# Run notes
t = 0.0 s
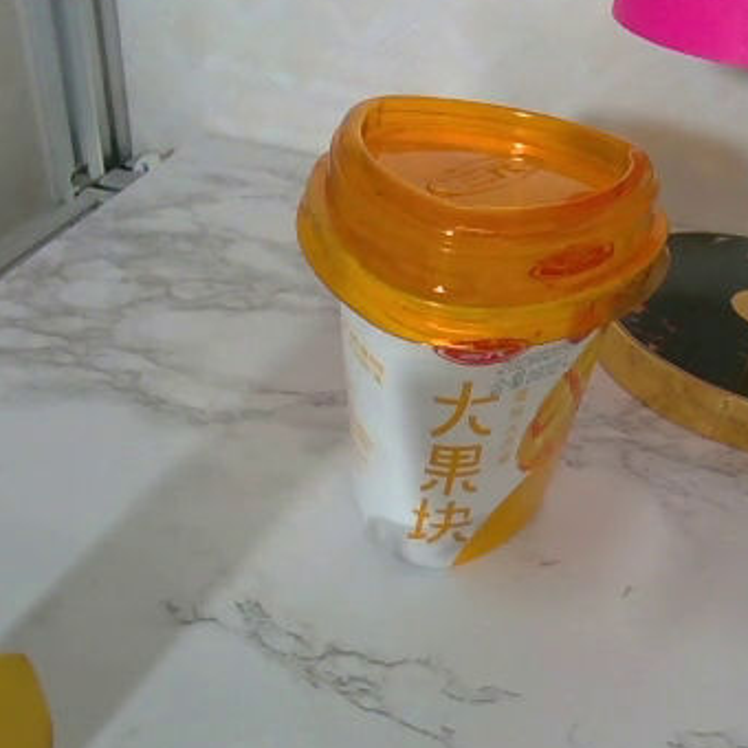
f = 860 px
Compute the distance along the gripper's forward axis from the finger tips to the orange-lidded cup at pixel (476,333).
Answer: About 106 millimetres.
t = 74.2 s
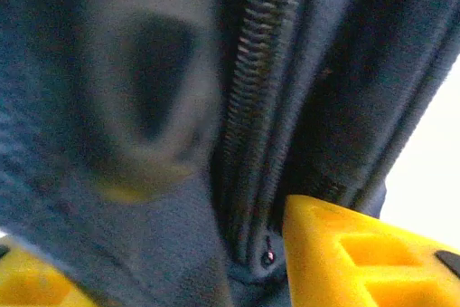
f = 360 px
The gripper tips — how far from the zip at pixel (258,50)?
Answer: About 48 millimetres.
